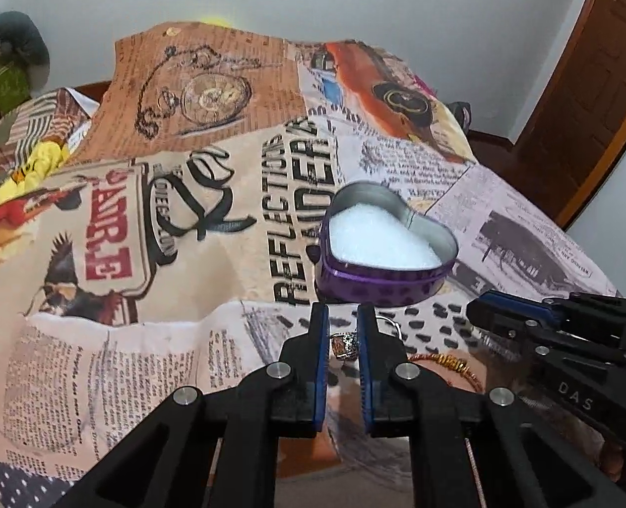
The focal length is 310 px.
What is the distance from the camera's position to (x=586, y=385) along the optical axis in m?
0.078

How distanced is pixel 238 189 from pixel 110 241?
4.54 inches

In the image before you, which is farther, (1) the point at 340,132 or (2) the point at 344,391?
(1) the point at 340,132

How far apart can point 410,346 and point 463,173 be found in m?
0.255

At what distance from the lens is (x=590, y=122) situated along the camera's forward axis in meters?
1.111

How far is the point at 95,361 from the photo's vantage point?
0.452 ft

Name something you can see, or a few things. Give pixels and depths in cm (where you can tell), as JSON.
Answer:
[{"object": "orange-gold bracelet", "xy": [448, 362]}, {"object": "purple heart-shaped tin", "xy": [384, 285], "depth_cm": 18.1}, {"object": "wooden door", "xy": [607, 65]}, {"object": "ornate ring", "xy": [344, 345]}]

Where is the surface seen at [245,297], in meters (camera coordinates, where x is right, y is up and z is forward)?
(-0.039, -0.025, 0.174)

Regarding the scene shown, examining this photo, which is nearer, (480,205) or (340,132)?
(480,205)

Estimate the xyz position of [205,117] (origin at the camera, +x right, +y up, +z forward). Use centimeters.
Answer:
(-18.5, 22.3, 45.1)

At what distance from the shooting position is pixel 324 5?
1.024 metres

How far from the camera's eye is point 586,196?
0.815 m

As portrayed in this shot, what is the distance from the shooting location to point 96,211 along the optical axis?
0.688ft

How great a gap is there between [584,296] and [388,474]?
17.7 cm

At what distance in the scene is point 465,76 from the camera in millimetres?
1404

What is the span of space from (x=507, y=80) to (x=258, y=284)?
2.106 meters

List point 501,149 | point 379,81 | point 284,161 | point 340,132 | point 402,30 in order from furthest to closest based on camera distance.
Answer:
1. point 501,149
2. point 402,30
3. point 379,81
4. point 340,132
5. point 284,161

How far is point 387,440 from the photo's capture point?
0.126 m
